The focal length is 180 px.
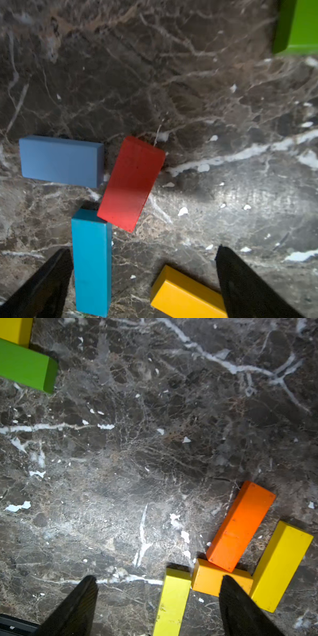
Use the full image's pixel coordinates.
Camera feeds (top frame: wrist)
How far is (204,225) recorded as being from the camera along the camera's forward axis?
5.63 inches

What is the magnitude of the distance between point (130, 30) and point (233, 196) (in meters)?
0.126

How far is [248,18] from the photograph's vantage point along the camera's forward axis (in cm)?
10.6

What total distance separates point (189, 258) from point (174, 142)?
0.092m

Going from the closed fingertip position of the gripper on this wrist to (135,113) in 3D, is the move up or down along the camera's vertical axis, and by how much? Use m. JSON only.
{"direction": "up", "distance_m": 0.078}

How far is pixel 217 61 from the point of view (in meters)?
0.112

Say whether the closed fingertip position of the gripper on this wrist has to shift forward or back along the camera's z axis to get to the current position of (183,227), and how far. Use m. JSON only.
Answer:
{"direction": "forward", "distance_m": 0.049}

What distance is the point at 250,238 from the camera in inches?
5.63

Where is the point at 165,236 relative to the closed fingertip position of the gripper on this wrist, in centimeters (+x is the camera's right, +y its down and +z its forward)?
(1.5, 1.1, 5.3)

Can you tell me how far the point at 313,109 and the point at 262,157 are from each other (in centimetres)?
3.7

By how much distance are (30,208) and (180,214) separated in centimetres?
13.2

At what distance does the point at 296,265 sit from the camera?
0.480 feet

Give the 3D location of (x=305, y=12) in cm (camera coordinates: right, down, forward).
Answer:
(6.9, -6.6, 9.1)

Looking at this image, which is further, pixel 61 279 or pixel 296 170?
pixel 296 170

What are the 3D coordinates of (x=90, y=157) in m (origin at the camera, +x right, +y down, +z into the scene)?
(-0.048, -0.001, 0.119)

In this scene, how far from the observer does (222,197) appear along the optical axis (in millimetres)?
136

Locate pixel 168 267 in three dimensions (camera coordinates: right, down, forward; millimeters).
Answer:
(7, 84, 152)

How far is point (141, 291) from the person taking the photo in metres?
0.167

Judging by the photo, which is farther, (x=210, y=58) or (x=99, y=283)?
(x=99, y=283)

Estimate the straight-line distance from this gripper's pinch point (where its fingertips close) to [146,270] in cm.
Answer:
7.7

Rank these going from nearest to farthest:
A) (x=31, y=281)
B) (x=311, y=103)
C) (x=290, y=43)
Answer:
1. (x=31, y=281)
2. (x=290, y=43)
3. (x=311, y=103)

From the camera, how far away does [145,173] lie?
0.119 m

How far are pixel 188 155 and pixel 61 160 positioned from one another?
0.299 feet

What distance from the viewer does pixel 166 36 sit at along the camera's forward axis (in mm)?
111

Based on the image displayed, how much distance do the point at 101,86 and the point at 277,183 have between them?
13.6 cm

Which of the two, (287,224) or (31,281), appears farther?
(287,224)

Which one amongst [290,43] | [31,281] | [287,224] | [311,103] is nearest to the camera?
[31,281]
